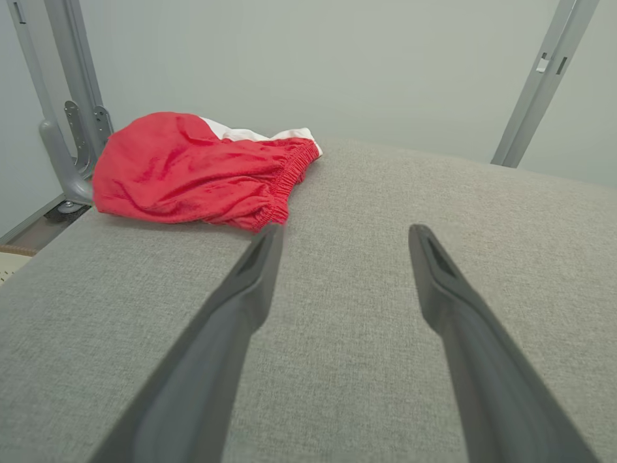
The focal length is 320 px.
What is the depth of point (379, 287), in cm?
23.7
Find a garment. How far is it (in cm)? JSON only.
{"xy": [159, 156], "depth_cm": 30.7}
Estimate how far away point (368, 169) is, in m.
0.385
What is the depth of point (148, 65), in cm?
70.8
